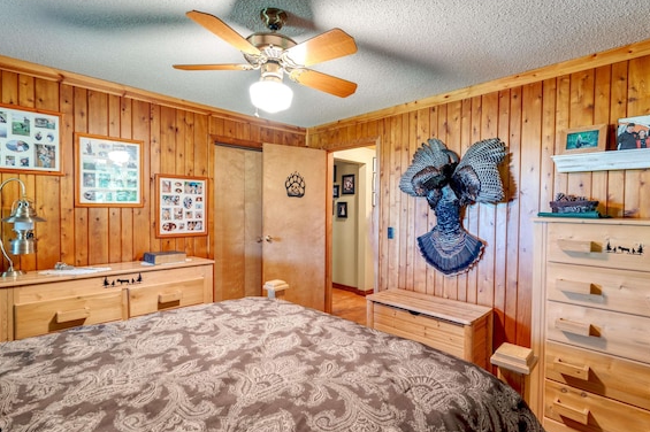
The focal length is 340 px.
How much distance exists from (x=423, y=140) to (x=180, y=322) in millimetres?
2394

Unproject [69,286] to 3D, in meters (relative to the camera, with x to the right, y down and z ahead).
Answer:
(-1.70, 0.47, 2.34)

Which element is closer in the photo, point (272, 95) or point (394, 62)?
point (272, 95)

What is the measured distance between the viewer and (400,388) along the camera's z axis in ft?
3.53

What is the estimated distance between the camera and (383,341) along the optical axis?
1.46 meters

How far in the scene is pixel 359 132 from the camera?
361 centimetres

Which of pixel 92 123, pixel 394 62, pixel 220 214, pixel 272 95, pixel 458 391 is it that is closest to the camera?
pixel 458 391

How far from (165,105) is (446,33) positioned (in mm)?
2517

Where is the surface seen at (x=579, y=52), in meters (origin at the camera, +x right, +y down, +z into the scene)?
(1.59, -1.02, 2.01)

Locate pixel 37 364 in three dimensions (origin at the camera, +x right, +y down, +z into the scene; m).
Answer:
(-1.05, 0.54, 1.29)

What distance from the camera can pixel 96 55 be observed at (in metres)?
2.30

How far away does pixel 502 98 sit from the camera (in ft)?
8.20

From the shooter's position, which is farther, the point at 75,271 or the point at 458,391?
the point at 75,271

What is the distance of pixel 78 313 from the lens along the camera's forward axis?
2337 mm

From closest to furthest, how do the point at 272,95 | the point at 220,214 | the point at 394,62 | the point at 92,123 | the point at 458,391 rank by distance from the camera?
the point at 458,391, the point at 272,95, the point at 394,62, the point at 92,123, the point at 220,214

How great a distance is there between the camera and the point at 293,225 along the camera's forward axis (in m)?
3.86

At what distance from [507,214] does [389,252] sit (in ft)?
3.82

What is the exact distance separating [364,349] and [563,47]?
6.94 ft

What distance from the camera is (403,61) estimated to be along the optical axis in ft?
7.30

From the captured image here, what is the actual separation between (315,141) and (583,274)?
3102mm

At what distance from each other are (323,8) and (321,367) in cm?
164

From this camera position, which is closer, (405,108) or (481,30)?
(481,30)

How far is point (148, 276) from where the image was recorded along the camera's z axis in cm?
269
